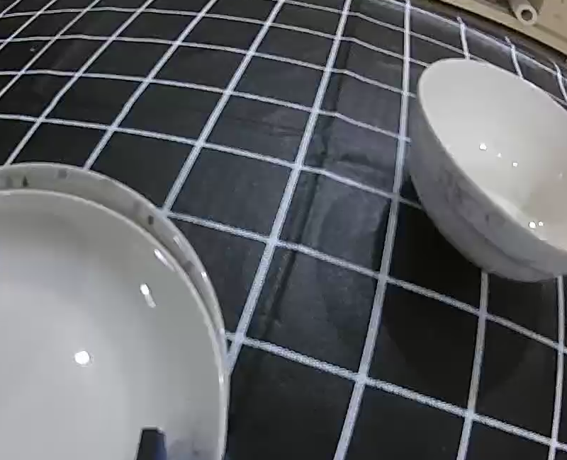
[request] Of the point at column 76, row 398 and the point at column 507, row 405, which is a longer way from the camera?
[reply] point at column 507, row 405
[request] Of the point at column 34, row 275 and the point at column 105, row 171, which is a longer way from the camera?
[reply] point at column 105, row 171
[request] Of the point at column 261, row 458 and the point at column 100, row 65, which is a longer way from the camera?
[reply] point at column 100, row 65
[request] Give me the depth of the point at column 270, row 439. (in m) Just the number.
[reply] 0.14
